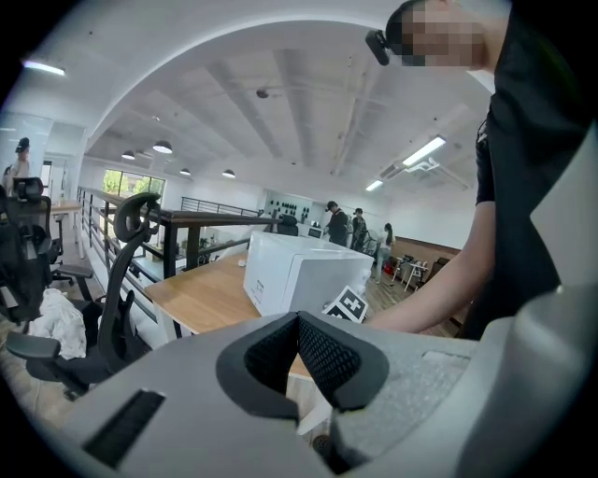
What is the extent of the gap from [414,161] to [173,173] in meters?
8.153

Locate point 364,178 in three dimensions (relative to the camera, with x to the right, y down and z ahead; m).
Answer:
(2.642, -2.482, 5.069)

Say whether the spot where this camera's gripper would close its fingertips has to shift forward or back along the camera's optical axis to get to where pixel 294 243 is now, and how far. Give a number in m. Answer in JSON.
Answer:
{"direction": "forward", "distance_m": 0.374}

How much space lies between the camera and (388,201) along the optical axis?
5.019 metres

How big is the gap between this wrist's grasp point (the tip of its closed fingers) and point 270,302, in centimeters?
31.6

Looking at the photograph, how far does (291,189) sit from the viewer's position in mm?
5351

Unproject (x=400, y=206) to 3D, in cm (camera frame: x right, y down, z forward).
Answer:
(374.8, -126.6, 448.8)

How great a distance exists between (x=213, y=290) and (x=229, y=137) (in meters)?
5.551

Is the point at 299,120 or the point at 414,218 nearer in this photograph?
the point at 299,120

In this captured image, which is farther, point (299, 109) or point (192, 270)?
point (299, 109)

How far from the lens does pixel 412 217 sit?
3794 millimetres

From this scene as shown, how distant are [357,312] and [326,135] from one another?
441.4cm

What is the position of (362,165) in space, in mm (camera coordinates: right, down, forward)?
(2210, -2621, 4341)

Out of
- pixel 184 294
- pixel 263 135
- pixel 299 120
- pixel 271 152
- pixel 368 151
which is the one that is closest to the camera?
pixel 184 294

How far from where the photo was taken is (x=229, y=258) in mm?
871

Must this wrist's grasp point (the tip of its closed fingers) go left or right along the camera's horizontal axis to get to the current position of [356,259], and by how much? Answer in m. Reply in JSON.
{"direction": "right", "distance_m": 0.201}

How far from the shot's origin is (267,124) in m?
3.350

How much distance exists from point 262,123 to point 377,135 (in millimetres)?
3131

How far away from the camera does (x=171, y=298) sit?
0.372 m

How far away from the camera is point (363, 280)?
0.592 m

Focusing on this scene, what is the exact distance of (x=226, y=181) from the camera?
5351mm

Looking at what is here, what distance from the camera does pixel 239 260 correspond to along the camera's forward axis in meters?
0.824

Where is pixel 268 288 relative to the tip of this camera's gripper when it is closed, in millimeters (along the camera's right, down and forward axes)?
(-94, 84, 289)

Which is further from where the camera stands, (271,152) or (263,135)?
(271,152)

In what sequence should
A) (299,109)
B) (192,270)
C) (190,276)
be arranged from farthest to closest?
(299,109) → (192,270) → (190,276)

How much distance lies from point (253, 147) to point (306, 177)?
239.6cm

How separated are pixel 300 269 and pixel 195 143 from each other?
664.6 cm
